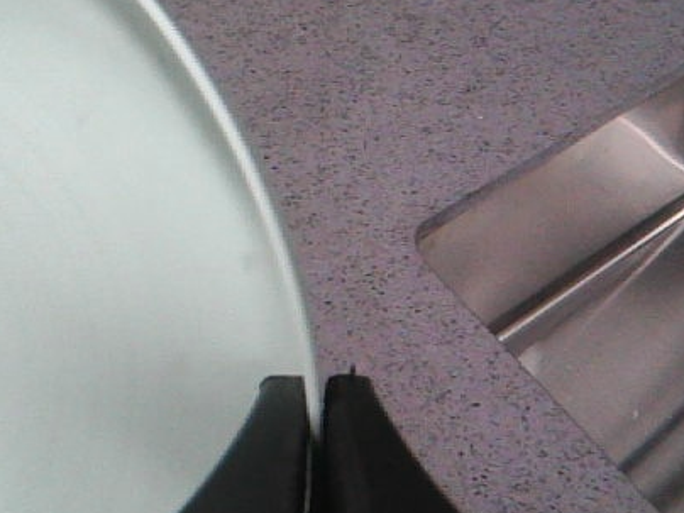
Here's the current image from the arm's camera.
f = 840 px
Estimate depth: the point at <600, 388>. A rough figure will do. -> 621 mm
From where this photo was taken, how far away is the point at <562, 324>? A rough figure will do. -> 646 mm
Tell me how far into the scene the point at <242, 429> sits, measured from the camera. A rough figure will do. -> 99 mm
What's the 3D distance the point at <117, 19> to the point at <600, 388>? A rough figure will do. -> 553 mm
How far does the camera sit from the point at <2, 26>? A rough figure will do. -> 140 mm
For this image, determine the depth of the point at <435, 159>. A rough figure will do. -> 484 mm
